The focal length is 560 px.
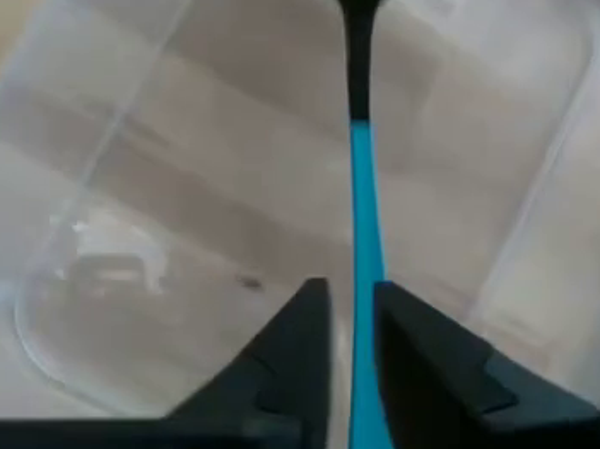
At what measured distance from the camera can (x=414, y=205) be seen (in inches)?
6.55

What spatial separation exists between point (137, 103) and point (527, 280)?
12.7 centimetres

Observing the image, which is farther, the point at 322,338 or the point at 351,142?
the point at 351,142

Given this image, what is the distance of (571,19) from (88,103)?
0.149m

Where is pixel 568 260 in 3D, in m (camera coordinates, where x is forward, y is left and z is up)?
(0.172, -0.084, -0.011)

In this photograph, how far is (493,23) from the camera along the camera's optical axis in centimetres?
16.9

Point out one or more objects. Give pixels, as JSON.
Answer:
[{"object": "teal fork", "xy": [356, 154]}]

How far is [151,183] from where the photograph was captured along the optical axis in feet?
0.513

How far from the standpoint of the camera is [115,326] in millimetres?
155

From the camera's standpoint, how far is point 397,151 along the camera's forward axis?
0.166 m

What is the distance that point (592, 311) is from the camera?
17.4cm

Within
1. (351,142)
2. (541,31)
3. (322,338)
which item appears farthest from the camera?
(541,31)

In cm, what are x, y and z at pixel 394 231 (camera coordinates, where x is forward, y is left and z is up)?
(16.6, -2.8, -0.2)

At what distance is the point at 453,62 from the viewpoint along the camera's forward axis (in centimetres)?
16.7

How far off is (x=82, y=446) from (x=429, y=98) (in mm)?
151

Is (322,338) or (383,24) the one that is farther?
(383,24)

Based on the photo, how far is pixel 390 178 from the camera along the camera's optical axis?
165 millimetres

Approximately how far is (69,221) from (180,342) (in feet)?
0.150
